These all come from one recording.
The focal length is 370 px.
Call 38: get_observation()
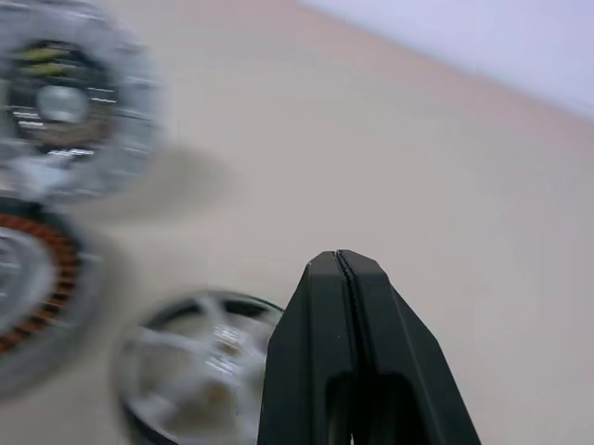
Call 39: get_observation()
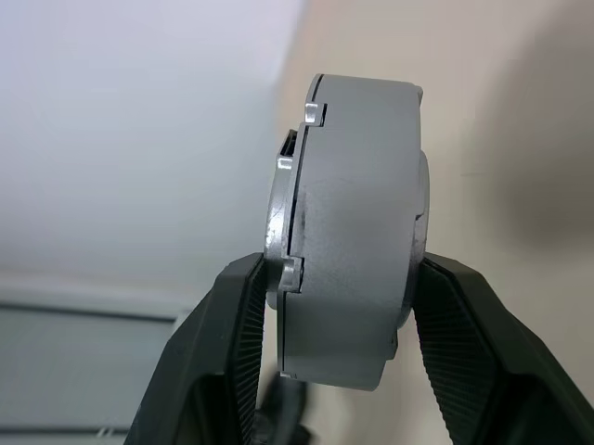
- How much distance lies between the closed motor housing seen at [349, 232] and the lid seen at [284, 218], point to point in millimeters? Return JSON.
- {"result_mm": 16}
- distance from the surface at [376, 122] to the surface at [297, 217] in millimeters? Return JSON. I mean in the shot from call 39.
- {"result_mm": 33}
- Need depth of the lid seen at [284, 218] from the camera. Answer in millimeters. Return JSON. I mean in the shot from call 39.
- {"result_mm": 89}
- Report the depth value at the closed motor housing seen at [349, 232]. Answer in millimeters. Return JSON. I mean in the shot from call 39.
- {"result_mm": 85}
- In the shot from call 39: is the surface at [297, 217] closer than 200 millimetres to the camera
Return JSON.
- {"result": true}
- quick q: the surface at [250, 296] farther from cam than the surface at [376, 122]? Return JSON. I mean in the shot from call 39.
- {"result": false}
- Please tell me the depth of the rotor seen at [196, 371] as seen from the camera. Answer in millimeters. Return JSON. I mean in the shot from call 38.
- {"result_mm": 146}
